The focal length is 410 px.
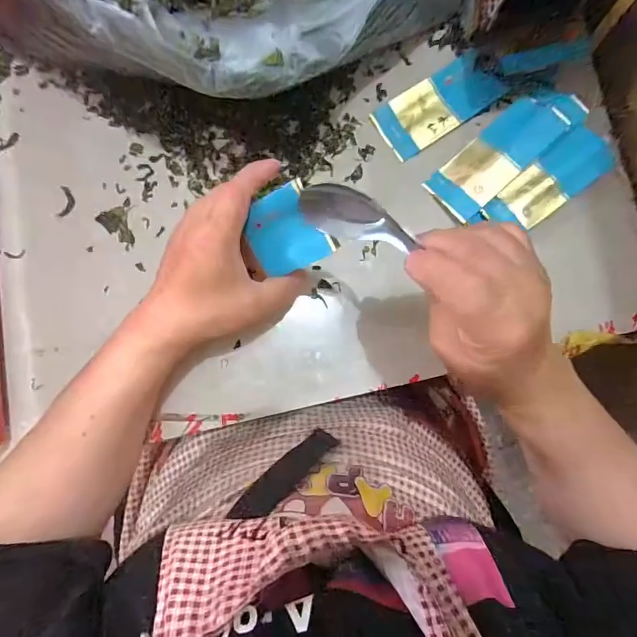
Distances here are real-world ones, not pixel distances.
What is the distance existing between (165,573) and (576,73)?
50.7 centimetres

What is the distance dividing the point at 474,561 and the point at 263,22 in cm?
38.0

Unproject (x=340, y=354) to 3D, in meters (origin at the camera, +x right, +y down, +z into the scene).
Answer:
(0.019, 0.032, 0.359)

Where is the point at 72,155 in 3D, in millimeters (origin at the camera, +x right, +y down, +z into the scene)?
(-214, -142, 359)

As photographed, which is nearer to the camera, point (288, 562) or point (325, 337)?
point (288, 562)

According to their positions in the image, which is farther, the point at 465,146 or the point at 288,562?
the point at 465,146

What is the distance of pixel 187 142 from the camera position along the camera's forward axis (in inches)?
14.42

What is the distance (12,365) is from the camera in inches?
13.10

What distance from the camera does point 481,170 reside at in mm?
379

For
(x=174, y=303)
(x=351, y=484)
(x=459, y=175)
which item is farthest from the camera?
(x=459, y=175)

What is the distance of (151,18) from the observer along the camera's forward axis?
0.274m

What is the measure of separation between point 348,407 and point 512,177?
0.258 meters

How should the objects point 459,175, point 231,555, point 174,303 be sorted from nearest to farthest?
1. point 231,555
2. point 174,303
3. point 459,175

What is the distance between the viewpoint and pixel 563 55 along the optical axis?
0.368 meters

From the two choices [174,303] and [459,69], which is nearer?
[174,303]

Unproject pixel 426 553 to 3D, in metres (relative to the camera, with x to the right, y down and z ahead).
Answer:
(0.065, 0.142, 0.250)

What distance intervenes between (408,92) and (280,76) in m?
0.164

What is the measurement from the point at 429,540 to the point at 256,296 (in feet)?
0.640

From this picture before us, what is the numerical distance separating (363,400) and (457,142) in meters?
0.261

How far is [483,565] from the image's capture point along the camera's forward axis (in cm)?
24.7

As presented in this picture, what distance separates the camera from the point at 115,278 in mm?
349

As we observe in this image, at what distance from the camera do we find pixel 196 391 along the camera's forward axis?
342 mm

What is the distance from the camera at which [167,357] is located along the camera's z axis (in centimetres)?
27.6
